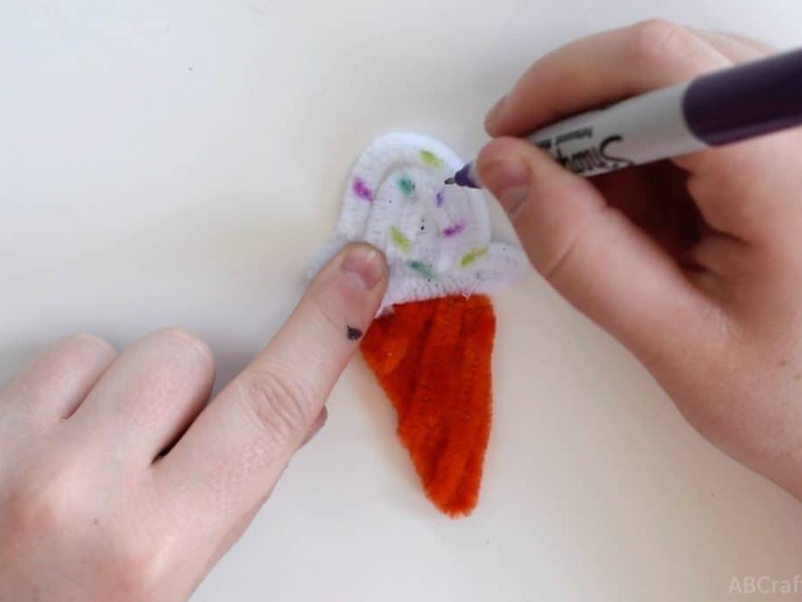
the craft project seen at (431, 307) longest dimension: 8.3 centimetres
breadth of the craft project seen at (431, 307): 3.8 centimetres
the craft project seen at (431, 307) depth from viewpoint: 21.6 centimetres
